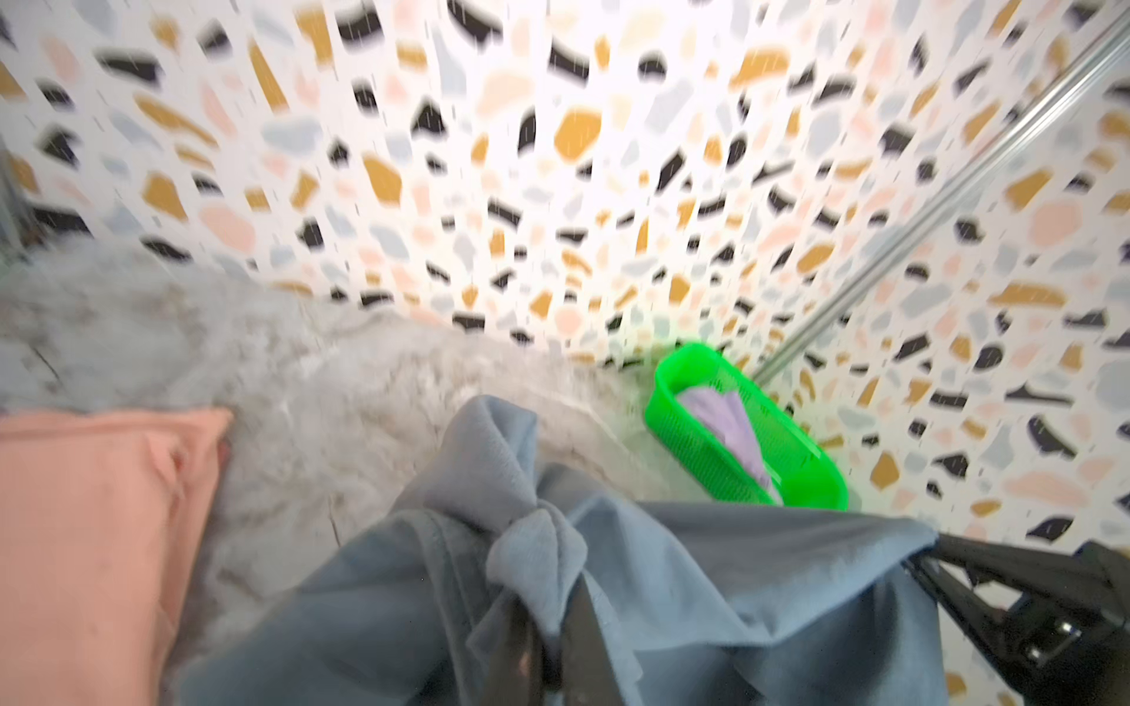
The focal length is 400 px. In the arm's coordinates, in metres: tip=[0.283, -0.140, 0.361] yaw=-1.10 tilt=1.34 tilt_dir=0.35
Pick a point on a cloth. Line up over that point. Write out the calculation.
Cloth: pixel (107, 481)
Where the gripper would land: (555, 596)
Error right in the image ~ -0.222 m
Error up in the image ~ 0.130 m
Image right, in the arm's axes = (cos(yaw), sin(yaw)) = (cos(-1.10), sin(-1.10)) = (0.454, -0.891)
Image up, in the arm's axes = (-sin(yaw), cos(yaw)) = (0.891, 0.454)
Move = error right * image right + error up * image up = -0.222 * (0.454, -0.891) + 0.130 * (0.891, 0.454) = (0.015, 0.257) m
Goal = tip + move = (0.283, -0.140) + (0.015, 0.257) = (0.298, 0.117) m
Distance to move = sqrt(0.015**2 + 0.257**2) = 0.257 m
Lined up before moving (within 0.02 m)? 0.257 >= 0.02, so no
